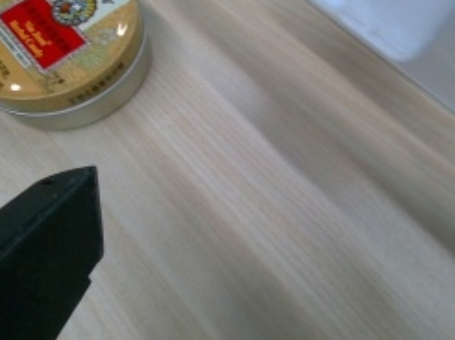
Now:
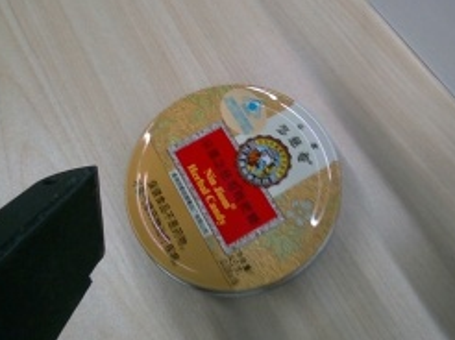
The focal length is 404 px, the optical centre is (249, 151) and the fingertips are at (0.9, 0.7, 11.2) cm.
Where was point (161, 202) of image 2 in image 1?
out of view
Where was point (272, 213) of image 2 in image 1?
[81, 41]
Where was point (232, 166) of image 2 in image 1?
[48, 16]
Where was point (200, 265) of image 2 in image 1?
[21, 86]
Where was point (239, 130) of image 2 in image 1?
out of view
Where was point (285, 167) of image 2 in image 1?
[92, 9]
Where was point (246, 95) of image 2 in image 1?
out of view
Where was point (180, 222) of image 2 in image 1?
[3, 61]
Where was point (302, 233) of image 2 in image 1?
[106, 50]
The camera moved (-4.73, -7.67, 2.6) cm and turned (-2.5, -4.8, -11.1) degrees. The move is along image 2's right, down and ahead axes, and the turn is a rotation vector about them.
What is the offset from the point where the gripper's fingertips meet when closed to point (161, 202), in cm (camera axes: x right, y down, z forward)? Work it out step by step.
Match in image 1: out of view, so can't triangulate
Estimated depth ≈ 12.7 cm
Right of the camera = (x − centre x) × depth / focal length = (161 − 249) × 12.7 / 404 = -2.8 cm
Down from the camera = (y − centre y) × depth / focal length = (202 − 151) × 12.7 / 404 = 1.6 cm
Offset = (right, down, depth) − fingertips = (-2.8, 1.6, 12.7) − (0.9, 0.7, 11.2) = (-3.7, 0.9, 1.5) cm
Between the fingers? maybe
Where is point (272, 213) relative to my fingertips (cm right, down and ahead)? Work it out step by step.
Match in image 1: (81, 41)
Lens distortion: small
With the camera's turn undone = (81, 41) rotated by (2.5, 4.8, 11.1) degrees = (142, -1)
Disparity in y = -1 − 213 = -214 px
Pixels from centre = -1 − 151 = -152 px
Depth = (focal length × move down − pixels from centre × move ahead) / disparity = (404 × (-7.67) − (-152) × 2.6) / (-214) = (-3098.68 − (-395.2)) / (-214) = -2703.48 / (-214) = 12.6 cm
Right of the camera = (x − centre x) × depth / focal length = (272 − 249) × 12.6 / 404 = 0.7 cm
Down from the camera = (y − centre y) × depth / focal length = (213 − 151) × 12.6 / 404 = 1.9 cm
Offset = (right, down, depth) − fingertips = (0.7, 1.9, 12.6) − (0.9, 0.7, 11.2) = (-0.2, 1.2, 1.4) cm
Between the fingers? maybe
